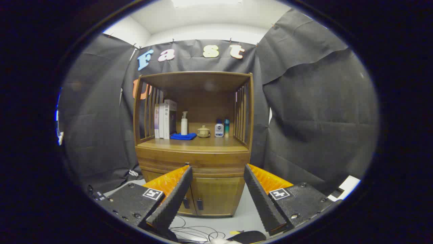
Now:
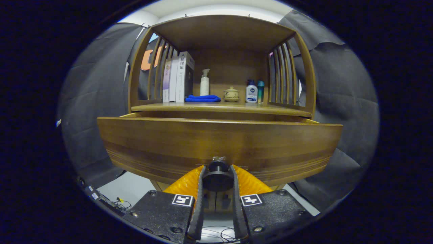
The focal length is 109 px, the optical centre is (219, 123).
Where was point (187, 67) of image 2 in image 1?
[171, 112]
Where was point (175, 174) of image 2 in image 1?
hidden
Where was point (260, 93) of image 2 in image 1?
[227, 128]
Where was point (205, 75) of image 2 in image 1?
[184, 116]
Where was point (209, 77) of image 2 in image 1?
[187, 118]
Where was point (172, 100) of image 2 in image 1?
[161, 137]
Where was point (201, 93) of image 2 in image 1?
[182, 131]
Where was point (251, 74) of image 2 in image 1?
[219, 113]
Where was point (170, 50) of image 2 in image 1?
[157, 94]
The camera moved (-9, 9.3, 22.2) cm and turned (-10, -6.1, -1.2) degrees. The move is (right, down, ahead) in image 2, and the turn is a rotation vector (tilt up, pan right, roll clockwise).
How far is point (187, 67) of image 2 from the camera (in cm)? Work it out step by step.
Match in image 1: (171, 112)
Lens distortion: too large to triangulate
Depth by eye ≈ 41.8 cm
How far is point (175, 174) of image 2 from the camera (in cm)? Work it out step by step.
Match in image 1: hidden, so can't triangulate
Depth by eye ≈ 14.5 cm
